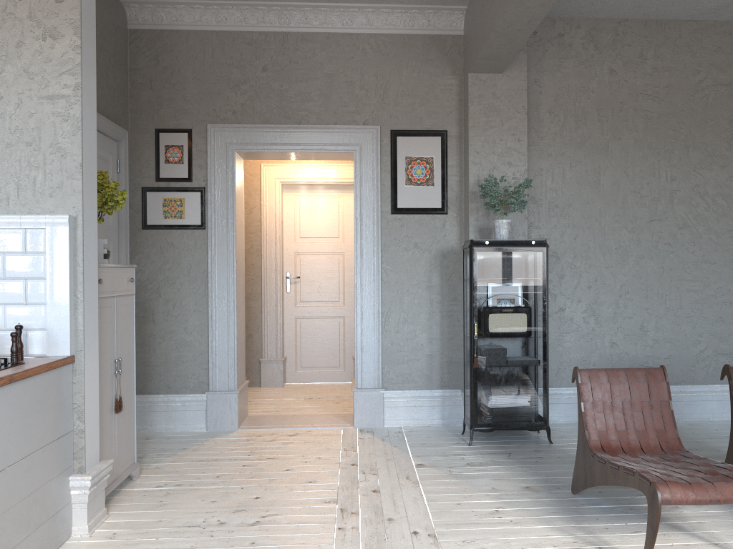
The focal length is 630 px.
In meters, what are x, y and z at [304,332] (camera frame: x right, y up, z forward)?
(-0.99, -0.64, 7.00)

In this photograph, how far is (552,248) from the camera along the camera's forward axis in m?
5.16

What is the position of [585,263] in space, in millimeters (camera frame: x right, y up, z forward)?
(1563, 91, 5179)

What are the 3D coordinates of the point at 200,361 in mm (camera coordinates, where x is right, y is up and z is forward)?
(-1524, -684, 4986)

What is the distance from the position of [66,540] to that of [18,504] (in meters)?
0.53

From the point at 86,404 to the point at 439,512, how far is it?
1822mm

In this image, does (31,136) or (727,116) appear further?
(727,116)

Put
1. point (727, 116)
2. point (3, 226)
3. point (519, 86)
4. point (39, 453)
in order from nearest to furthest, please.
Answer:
point (39, 453) < point (3, 226) < point (519, 86) < point (727, 116)

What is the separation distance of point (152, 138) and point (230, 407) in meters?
2.19

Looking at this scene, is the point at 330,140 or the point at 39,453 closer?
the point at 39,453

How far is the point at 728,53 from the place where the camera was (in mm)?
5247

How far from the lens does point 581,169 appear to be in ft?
17.0

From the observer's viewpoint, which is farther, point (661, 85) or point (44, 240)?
point (661, 85)

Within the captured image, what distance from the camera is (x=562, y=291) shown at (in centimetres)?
517

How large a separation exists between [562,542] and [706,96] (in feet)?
13.2

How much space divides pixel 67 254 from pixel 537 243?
3000 mm

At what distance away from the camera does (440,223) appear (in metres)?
5.10

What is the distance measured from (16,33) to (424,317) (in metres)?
3.27

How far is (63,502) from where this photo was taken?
2900 millimetres

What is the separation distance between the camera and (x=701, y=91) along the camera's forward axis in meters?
5.23

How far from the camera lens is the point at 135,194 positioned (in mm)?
4944

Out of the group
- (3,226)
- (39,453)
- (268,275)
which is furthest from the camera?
(268,275)

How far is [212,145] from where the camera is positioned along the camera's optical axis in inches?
195
